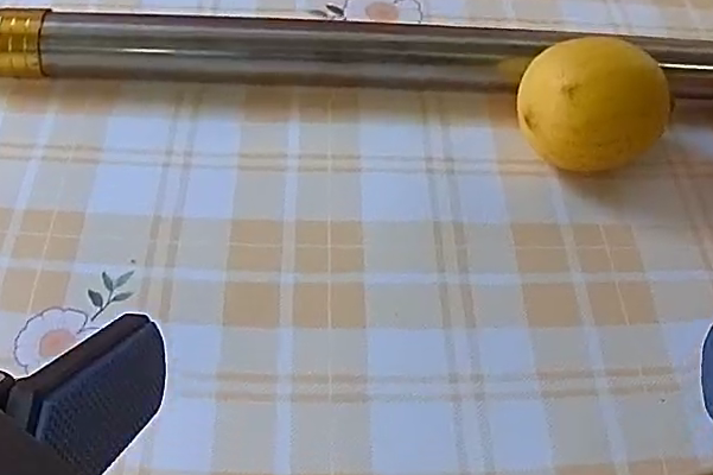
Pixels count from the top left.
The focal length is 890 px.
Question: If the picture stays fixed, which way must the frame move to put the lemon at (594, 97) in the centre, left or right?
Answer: right

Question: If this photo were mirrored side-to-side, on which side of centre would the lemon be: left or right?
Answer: left

